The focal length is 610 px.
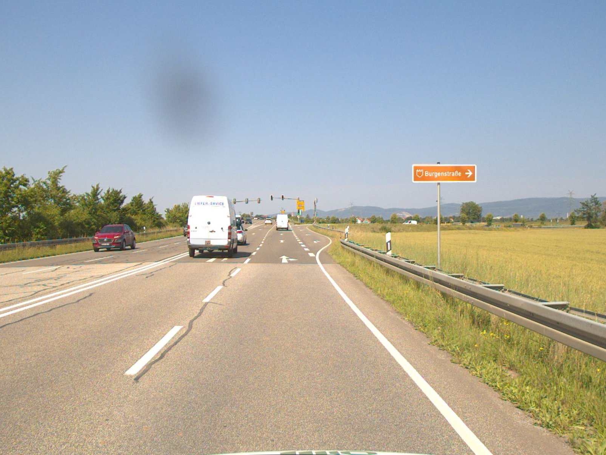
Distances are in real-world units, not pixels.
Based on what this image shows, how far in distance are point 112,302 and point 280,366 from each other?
6.08 m

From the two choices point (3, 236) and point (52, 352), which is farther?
point (3, 236)

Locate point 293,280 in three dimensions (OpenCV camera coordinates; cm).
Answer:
(-27, 141, 1697)

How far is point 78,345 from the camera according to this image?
7.68 meters

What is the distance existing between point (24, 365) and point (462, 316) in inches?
224

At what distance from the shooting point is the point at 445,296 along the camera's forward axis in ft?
34.2

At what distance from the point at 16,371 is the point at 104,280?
10.2 metres

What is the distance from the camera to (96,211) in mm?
60556

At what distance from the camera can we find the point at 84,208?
60207 mm

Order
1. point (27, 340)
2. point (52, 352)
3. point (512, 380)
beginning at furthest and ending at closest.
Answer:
1. point (27, 340)
2. point (52, 352)
3. point (512, 380)

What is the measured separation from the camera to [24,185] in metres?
42.4

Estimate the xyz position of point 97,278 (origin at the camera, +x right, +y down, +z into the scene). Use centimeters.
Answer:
(-571, 135, 1698)

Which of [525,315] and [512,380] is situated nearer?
[512,380]

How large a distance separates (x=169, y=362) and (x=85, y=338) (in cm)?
199

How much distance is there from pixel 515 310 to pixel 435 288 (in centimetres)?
383

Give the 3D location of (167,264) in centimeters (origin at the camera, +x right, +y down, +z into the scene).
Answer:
(-518, 133, 2332)

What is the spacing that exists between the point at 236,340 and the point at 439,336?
280 centimetres

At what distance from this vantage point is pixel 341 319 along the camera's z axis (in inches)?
402

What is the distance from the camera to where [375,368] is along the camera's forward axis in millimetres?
6690

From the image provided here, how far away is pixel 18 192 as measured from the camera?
41120 millimetres

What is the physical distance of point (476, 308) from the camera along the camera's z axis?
895 cm

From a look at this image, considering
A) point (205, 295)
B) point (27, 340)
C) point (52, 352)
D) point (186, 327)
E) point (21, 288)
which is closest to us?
point (52, 352)

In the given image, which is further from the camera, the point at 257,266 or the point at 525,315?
the point at 257,266
